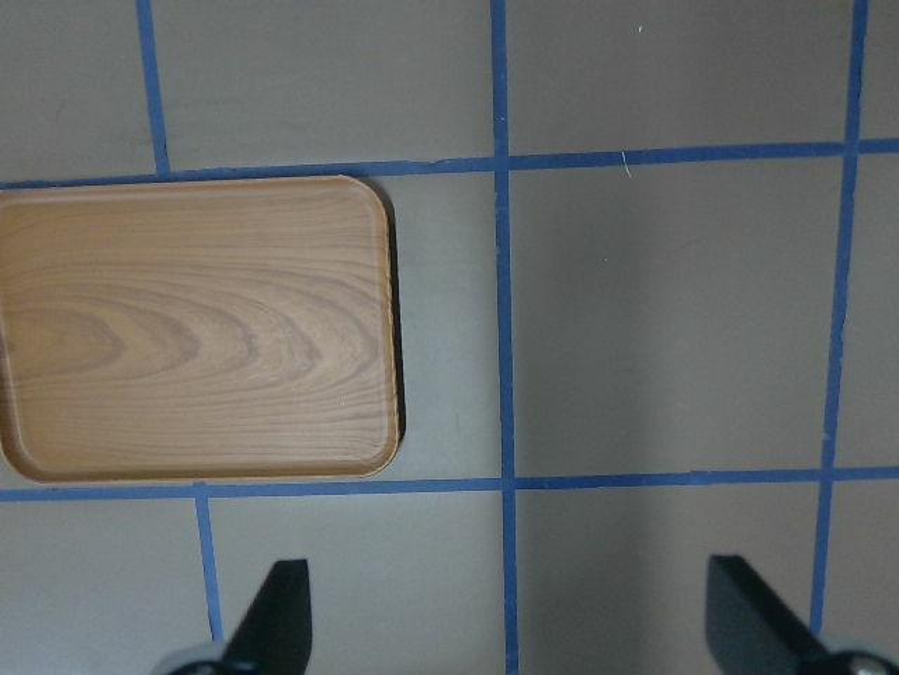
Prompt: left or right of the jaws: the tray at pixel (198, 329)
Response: left

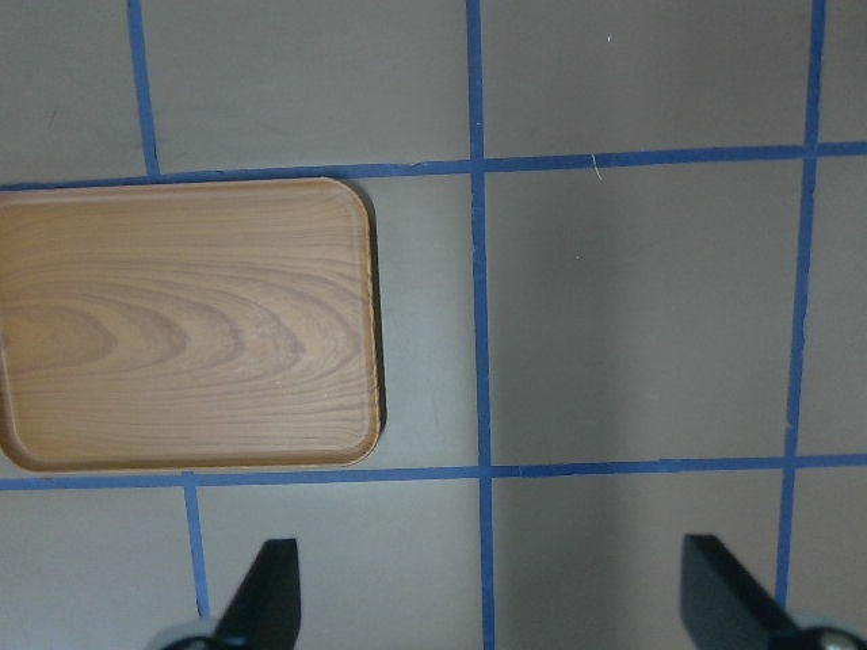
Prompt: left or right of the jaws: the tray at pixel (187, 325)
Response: left

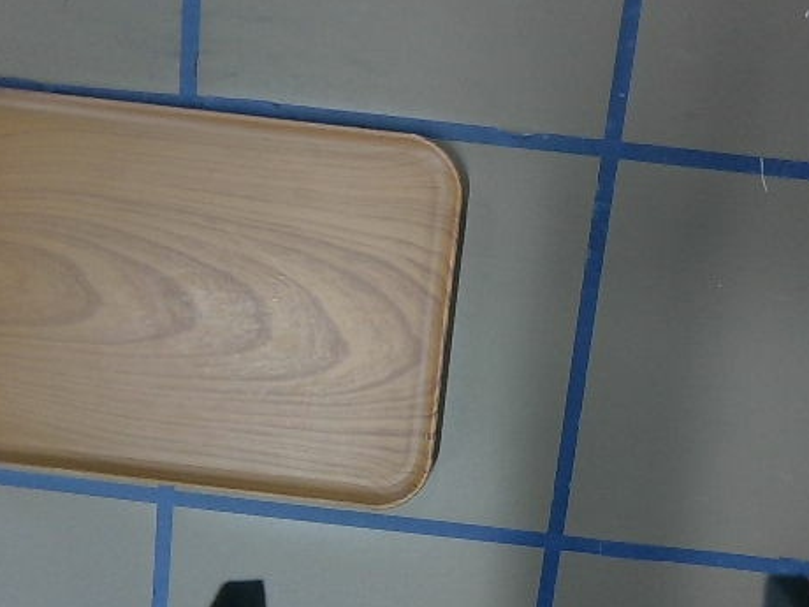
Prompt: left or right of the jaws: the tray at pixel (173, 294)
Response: left

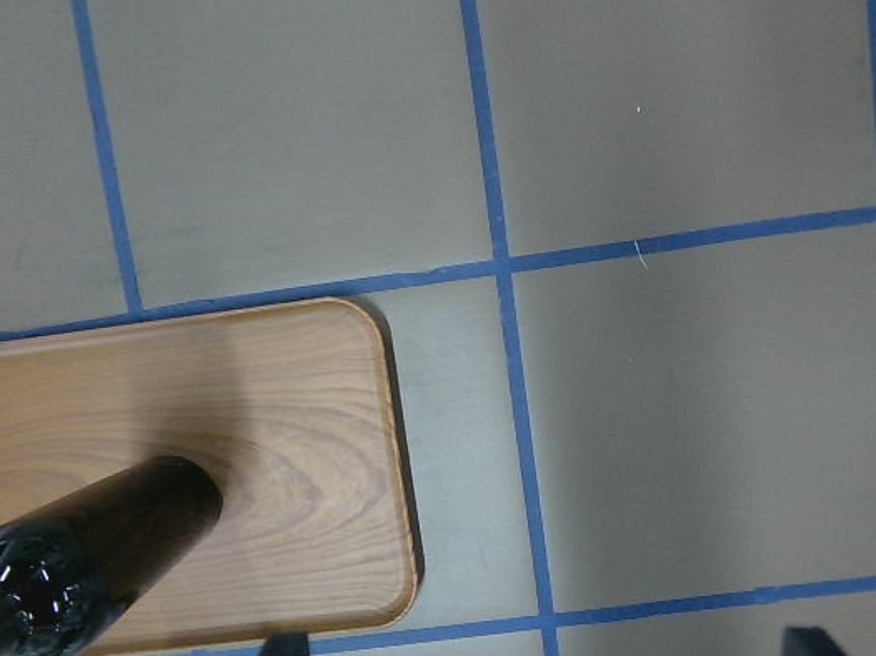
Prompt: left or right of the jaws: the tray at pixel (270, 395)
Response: left

